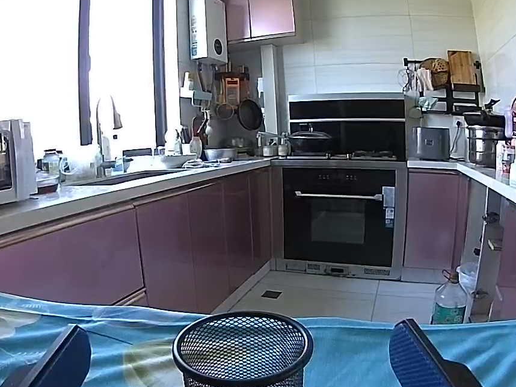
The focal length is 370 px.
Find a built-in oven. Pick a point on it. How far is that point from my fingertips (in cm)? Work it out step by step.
Where the fingertips would meet: at (240, 326), depth ≈ 12.9 cm
Built-in oven: at (344, 211), depth ≈ 236.9 cm
Forward = object depth - fingertip depth = 236.9 - 12.9 = 224.0 cm
Right of the fingertips ≈ 70.2 cm
Down from the fingertips ≈ -12.2 cm
Straight-line distance = sqrt(forward^2 + right^2 + down^2) = sqrt(224.0^2 + 70.2^2 + (-12.2)^2) = 235.1 cm
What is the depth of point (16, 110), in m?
1.432
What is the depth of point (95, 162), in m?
1.695
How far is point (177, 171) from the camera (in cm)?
167.5
